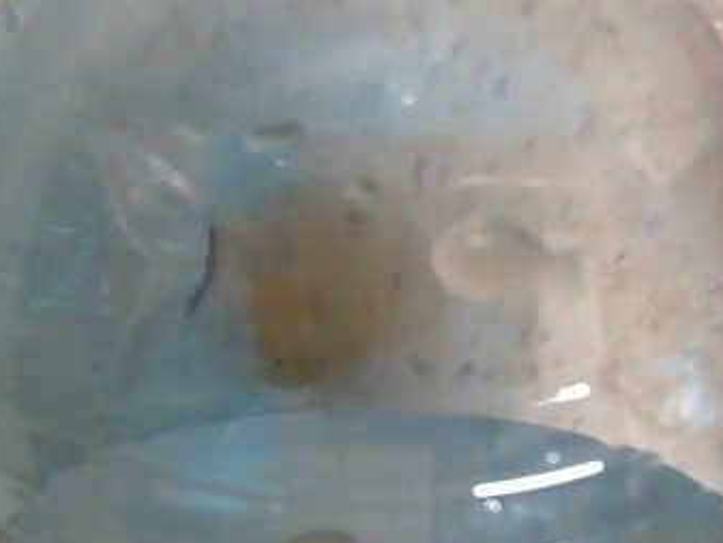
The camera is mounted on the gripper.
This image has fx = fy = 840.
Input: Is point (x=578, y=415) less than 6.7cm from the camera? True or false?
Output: False.
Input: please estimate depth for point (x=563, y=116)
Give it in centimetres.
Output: Approx. 12.4cm.
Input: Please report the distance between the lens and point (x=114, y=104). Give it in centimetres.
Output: Approx. 11.2cm.
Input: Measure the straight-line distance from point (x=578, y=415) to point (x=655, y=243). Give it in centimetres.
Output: Approx. 2.9cm.
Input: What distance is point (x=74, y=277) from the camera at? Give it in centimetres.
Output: Approx. 10.9cm.
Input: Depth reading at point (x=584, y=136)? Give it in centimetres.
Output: Approx. 12.5cm.
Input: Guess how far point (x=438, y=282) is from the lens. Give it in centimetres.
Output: Approx. 12.1cm.
